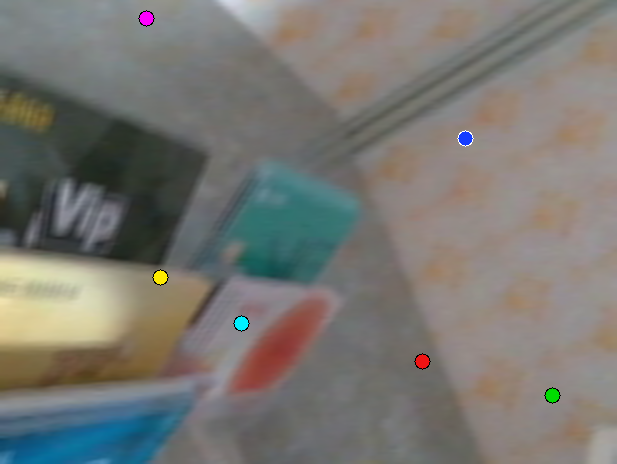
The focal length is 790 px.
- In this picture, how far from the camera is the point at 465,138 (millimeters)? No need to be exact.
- 941 mm
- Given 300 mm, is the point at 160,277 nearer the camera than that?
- Yes
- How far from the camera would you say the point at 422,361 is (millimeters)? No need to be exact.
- 753 mm
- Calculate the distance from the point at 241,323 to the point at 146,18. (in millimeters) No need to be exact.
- 363 mm
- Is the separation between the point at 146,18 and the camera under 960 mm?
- Yes
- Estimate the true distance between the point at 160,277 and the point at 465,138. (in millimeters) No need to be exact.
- 784 mm
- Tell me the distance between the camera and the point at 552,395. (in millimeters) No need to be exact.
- 812 mm
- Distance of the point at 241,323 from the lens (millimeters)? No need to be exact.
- 252 mm
